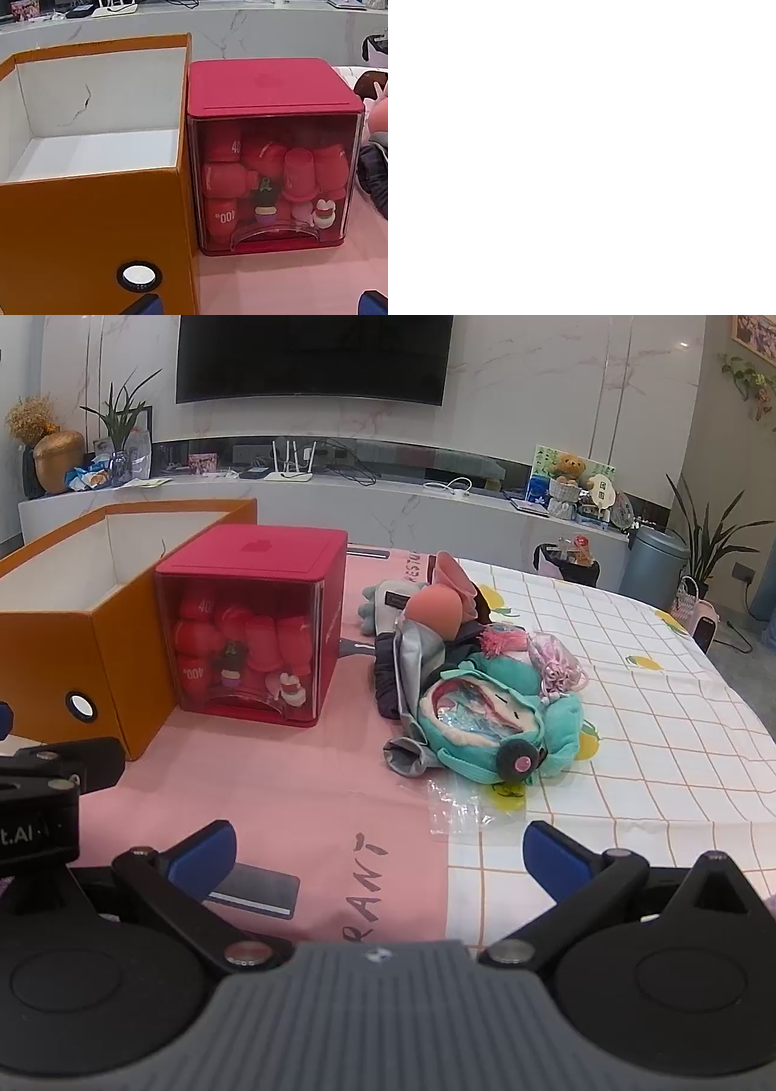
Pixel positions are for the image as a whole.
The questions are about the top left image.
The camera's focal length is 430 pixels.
Question: Compute the depth difference, the spot at (54,109) minus the spot at (353,271). A rough figure will do.
Answer: 7 inches

Question: What's the length of the vector from the spot at (54,109) to the red storage cube @ (273,159)? A rough figure will do.
Answer: 11 inches

Question: Quick one: depth of the red storage cube @ (273,159)? A rough figure will do.
Answer: 12 inches

Question: Compute the depth of the spot at (376,190) in camera coordinates. A rough figure will do.
Answer: 15 inches

Question: Depth difference? the spot at (298,41) vs. the spot at (364,137). A rough figure will do.
Answer: 52 inches

Question: Which of the spot at (298,106) and the spot at (104,11) is at the front, depth-wise?
Answer: the spot at (298,106)

Question: dist the spot at (376,190) to the spot at (353,271)? A rough figure will do.
Answer: 4 inches

Question: Could you tell me how far apart the spot at (298,106) and the spot at (298,41) really are? A rough figure will do.
Answer: 62 inches

